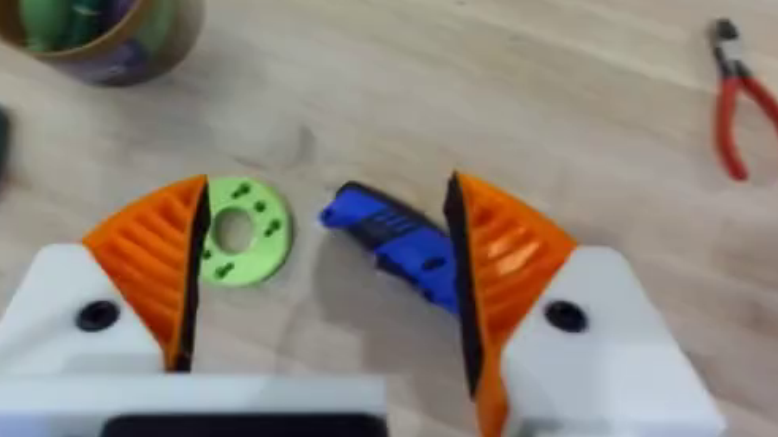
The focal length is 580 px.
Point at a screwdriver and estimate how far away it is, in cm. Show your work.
Pixel: (393, 241)
Edges: (383, 270), (422, 214)
Size in the image = √((422 − 383)² + (270 − 214)²) = 68 px
True size ≈ 5.2 cm
Distance = focal length × true size ÷ size in the image = 580 × 5.2 ÷ 68 = 44.4 cm
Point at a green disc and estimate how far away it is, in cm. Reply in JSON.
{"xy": [236, 230], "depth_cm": 47.7}
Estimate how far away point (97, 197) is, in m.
0.49
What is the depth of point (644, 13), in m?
0.49
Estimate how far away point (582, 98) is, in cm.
47.9
